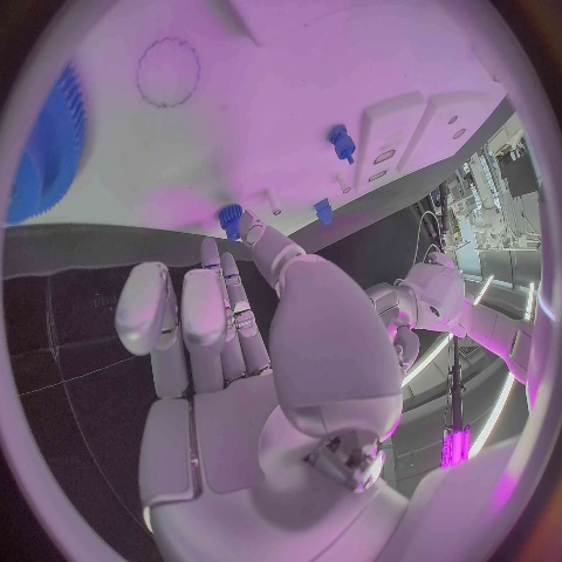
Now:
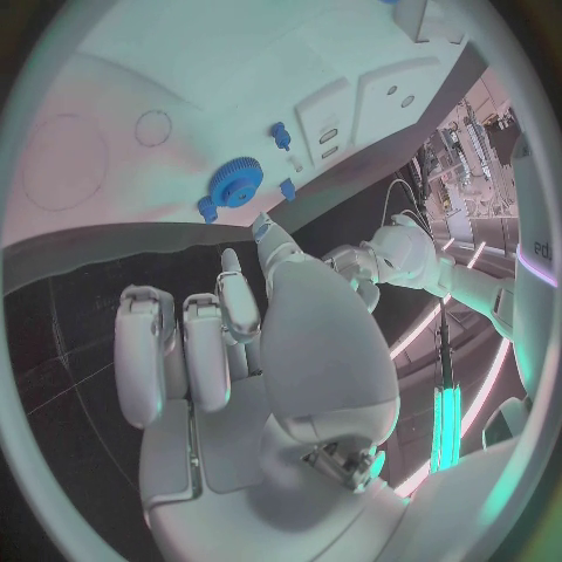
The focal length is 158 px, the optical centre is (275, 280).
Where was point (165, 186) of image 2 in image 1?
[179, 181]
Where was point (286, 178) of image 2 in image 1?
[324, 197]
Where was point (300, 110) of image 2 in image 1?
[372, 117]
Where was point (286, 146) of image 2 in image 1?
[349, 158]
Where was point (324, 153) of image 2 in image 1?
[373, 176]
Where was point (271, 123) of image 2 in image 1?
[333, 123]
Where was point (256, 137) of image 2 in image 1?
[313, 138]
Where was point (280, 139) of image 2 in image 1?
[342, 148]
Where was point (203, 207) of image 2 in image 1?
[226, 219]
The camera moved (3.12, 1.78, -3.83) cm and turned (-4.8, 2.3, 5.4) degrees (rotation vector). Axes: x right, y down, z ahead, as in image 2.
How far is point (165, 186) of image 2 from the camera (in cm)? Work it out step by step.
In image 1: (179, 181)
Lens distortion: too large to triangulate
Depth ≈ 11.1 cm
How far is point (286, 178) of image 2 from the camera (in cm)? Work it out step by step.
In image 1: (324, 197)
Lens distortion: too large to triangulate
Depth ≈ 22.4 cm
